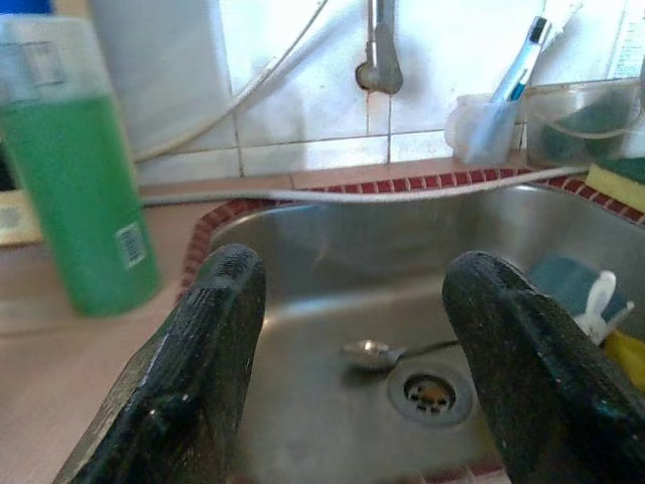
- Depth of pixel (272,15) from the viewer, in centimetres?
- It's roughly 43.4 cm from the lens.
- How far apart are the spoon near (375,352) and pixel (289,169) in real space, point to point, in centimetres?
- approx 24.3 cm
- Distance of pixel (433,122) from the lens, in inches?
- Close to 20.7 in.
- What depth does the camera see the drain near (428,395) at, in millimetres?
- The camera is 413 mm from the drain near (428,395).
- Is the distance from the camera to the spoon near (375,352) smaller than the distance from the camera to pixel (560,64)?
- yes
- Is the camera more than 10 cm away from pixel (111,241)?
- yes
